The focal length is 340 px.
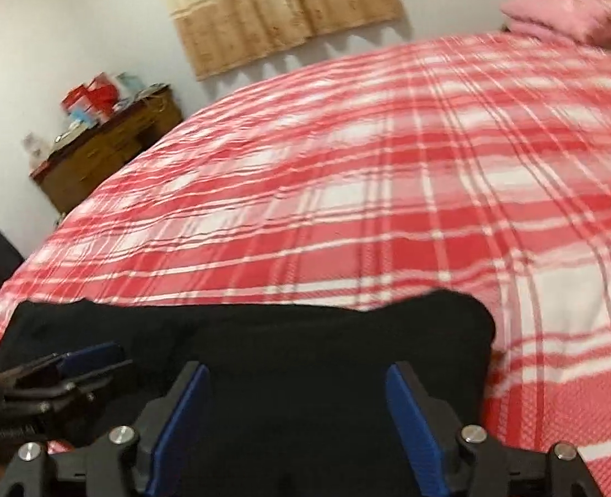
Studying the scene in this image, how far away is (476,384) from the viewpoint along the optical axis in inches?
4.79

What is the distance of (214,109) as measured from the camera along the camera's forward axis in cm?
118.0

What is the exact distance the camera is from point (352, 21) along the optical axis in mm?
1689

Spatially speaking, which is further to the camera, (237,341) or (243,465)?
(237,341)

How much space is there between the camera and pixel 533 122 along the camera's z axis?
1.051 ft

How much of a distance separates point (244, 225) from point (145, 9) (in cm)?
260.5

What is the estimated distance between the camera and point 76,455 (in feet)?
0.20

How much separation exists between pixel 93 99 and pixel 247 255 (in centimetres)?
249.4

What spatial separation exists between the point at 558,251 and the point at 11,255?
7.568ft

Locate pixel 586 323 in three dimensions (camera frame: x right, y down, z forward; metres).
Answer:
(0.134, 0.031, 0.118)

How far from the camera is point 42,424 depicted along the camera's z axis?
0.12 m

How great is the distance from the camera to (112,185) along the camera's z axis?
2.380ft

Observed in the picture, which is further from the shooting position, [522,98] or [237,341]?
[522,98]

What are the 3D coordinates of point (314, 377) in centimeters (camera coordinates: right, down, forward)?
(0.5, 6.3, 16.0)

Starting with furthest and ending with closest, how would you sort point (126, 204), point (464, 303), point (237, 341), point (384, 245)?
point (126, 204) > point (384, 245) > point (237, 341) > point (464, 303)

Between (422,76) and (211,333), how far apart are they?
0.65 metres

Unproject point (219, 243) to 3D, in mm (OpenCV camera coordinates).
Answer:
(-84, -6, 329)

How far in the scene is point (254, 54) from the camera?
1.98 meters

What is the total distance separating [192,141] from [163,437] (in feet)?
2.69

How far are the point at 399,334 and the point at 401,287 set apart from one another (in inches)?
1.87

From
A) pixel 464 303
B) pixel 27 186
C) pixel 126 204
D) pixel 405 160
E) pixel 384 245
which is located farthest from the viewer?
pixel 27 186

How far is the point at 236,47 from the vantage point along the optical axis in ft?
6.46

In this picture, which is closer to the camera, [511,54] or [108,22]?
[511,54]
